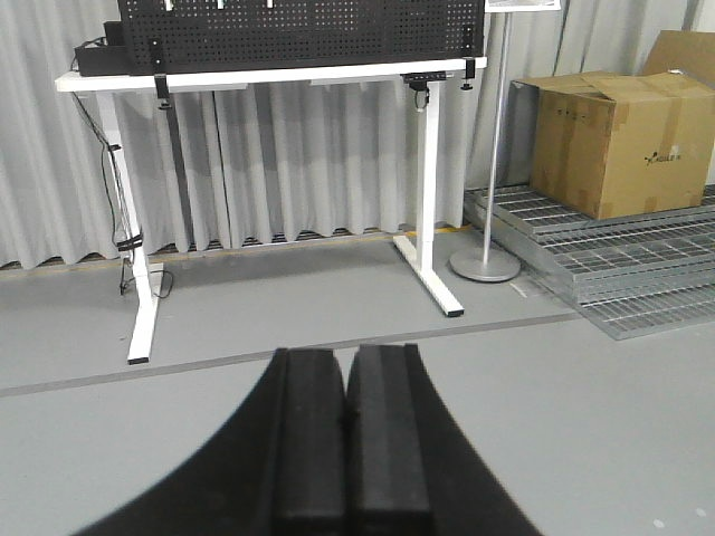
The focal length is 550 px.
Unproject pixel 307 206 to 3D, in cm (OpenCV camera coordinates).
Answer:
(-16.4, -16.7, 244.5)

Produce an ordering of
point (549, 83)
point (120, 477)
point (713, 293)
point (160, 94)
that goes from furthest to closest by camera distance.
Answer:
1. point (549, 83)
2. point (713, 293)
3. point (160, 94)
4. point (120, 477)

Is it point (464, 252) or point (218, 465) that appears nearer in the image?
point (218, 465)

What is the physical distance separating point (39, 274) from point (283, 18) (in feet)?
4.976

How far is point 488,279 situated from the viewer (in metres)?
2.094

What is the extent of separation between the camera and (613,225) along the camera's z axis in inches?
83.83

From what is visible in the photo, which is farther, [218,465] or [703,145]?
[703,145]

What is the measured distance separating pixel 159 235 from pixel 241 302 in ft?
1.922

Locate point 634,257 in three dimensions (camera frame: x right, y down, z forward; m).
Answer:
(1.051, 0.050, 2.018)

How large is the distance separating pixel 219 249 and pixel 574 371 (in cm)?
147.6

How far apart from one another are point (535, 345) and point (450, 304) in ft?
1.044

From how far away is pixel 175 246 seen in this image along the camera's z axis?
2.340 meters

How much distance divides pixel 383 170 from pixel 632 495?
5.141ft

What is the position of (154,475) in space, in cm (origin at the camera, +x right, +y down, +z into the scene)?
(-43.3, 52.9, 126.7)

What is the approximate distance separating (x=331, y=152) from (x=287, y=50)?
87.4 cm

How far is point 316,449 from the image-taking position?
9.0 cm

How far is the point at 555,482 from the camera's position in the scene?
4.019 ft

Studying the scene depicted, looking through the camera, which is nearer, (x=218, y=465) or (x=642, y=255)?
(x=218, y=465)

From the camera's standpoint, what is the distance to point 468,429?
1370 millimetres

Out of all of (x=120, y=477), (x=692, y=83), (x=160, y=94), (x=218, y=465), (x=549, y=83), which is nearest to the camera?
(x=218, y=465)

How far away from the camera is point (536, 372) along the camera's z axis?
5.238ft

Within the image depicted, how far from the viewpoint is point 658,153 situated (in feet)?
6.739

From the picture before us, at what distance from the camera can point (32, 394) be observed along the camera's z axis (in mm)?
1561
